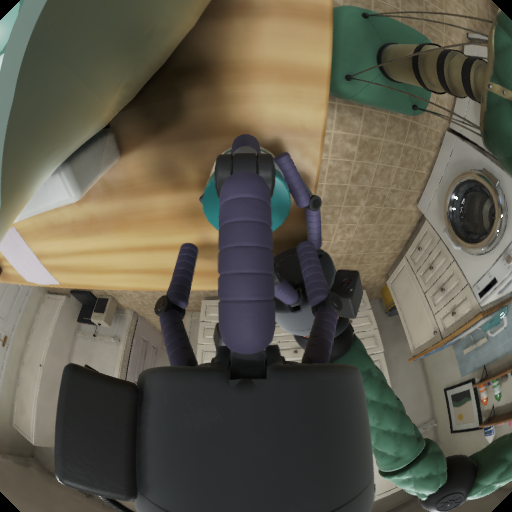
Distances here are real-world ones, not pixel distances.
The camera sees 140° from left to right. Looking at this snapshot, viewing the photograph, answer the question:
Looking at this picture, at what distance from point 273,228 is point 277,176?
0.04 m

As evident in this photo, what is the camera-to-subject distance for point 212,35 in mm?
85

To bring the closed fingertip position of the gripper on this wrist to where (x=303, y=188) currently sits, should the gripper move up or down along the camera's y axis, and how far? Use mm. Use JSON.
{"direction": "up", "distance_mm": 35}

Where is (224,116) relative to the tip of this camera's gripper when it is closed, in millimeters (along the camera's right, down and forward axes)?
(-19, -89, 6)

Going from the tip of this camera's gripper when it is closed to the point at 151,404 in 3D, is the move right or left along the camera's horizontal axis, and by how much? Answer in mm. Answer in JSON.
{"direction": "left", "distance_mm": 19}

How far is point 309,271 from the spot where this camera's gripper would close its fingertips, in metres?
0.05

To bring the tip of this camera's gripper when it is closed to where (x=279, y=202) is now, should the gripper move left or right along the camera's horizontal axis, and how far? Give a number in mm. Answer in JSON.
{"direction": "right", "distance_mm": 22}

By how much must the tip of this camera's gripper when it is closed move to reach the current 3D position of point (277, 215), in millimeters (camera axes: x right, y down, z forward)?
(22, -10, 20)

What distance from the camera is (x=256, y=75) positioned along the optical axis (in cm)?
11.3

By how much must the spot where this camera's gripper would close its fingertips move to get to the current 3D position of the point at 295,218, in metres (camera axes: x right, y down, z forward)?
(0.048, -0.021, 0.088)

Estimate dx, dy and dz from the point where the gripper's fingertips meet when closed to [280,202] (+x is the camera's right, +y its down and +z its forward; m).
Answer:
(0.023, -0.018, 0.012)

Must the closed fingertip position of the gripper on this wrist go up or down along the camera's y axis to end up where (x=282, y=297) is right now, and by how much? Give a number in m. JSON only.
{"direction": "down", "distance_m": 0.049}

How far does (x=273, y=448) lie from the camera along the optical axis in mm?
28

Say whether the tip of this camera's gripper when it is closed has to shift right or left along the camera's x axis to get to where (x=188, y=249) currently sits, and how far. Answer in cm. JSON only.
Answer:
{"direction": "left", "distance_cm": 4.2}

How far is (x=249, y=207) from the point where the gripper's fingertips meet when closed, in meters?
0.08

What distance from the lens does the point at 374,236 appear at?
1418 mm

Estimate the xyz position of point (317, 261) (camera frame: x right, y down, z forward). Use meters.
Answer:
(0.041, 0.004, 0.137)

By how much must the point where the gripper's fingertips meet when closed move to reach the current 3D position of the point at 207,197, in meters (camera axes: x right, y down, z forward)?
(-0.027, -0.020, 0.006)

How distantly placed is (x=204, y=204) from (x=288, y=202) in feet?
0.19

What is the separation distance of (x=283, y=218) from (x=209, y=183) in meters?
0.06
